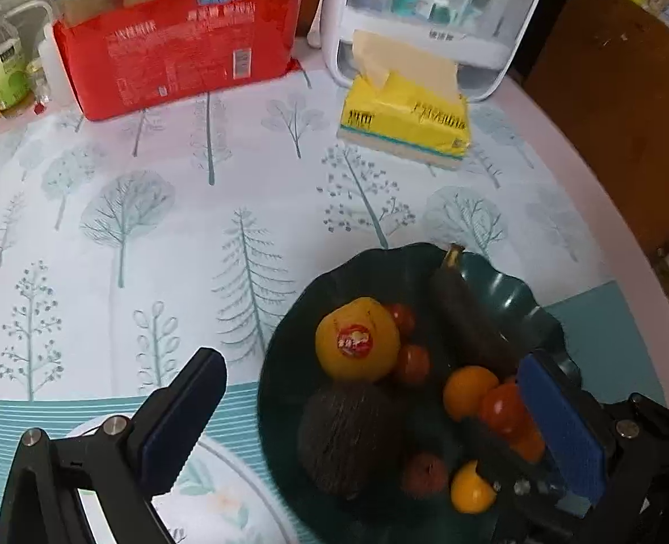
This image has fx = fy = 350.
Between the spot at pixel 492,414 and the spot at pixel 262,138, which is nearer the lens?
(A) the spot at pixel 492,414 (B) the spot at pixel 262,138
A
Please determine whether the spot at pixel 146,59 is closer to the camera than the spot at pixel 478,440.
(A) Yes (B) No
B
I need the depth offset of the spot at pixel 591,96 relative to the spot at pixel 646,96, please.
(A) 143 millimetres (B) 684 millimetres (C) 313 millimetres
C
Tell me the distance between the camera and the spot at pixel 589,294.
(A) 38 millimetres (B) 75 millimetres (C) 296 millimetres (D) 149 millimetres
C
